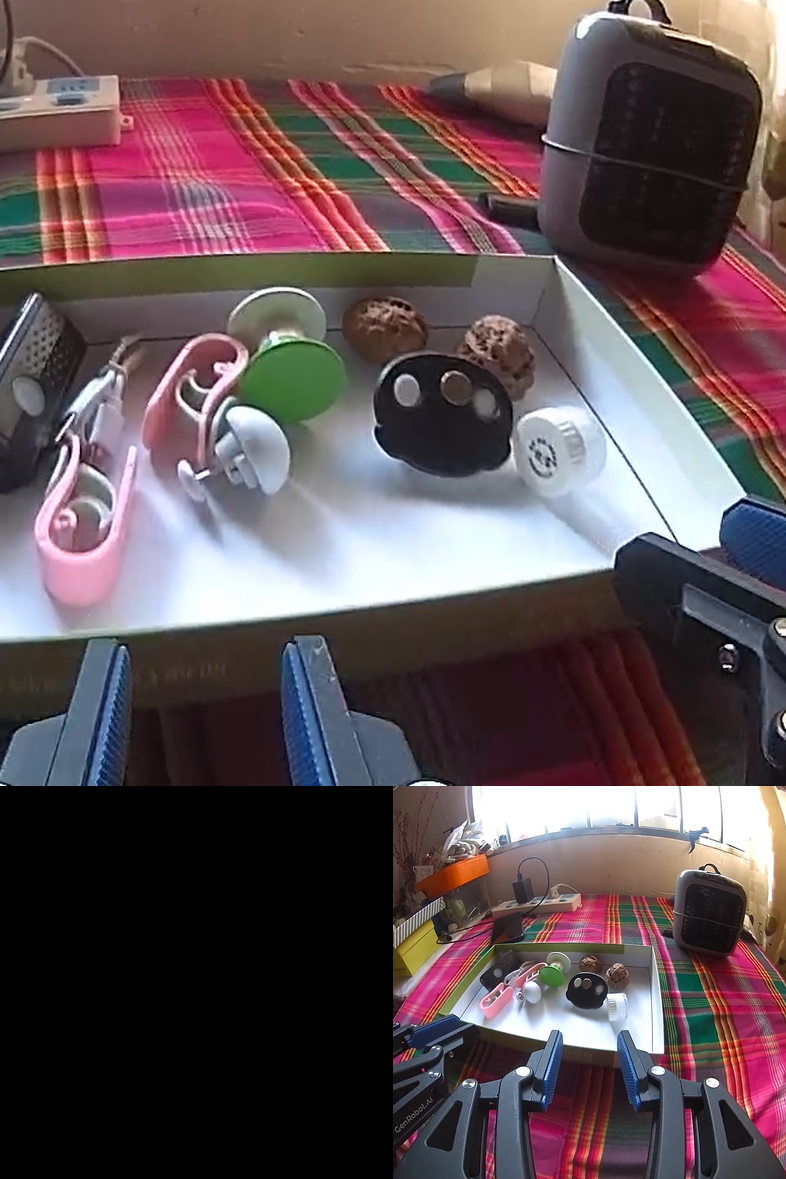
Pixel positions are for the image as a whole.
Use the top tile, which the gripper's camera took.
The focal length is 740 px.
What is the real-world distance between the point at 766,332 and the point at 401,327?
0.835 feet

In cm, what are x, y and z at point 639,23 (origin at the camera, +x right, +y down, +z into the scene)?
(13.0, -18.0, 31.7)

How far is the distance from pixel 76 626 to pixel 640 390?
0.656 feet

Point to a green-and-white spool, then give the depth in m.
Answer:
(286, 375), 0.223 m

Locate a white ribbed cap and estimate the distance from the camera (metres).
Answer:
[558,443], 0.226 metres

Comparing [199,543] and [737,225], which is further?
[737,225]

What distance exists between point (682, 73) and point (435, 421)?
0.763 ft

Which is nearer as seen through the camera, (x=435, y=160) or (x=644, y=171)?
(x=644, y=171)

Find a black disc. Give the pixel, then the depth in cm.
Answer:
(445,414), 23.4 cm

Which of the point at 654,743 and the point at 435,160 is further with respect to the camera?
the point at 435,160

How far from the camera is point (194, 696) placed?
5.97 inches

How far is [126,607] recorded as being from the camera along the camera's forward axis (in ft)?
0.563

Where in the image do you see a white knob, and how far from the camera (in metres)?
(251, 443), 0.196 metres

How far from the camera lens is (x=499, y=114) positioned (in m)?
0.553

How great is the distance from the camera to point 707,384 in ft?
1.058

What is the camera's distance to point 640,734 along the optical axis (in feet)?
0.588

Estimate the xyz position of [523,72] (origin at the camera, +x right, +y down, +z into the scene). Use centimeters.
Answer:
(11.4, -24.9, 53.5)

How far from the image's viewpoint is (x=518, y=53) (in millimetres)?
645

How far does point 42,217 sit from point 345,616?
26.6 centimetres

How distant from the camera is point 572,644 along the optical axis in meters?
0.196

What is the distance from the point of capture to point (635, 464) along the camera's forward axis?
0.849 feet
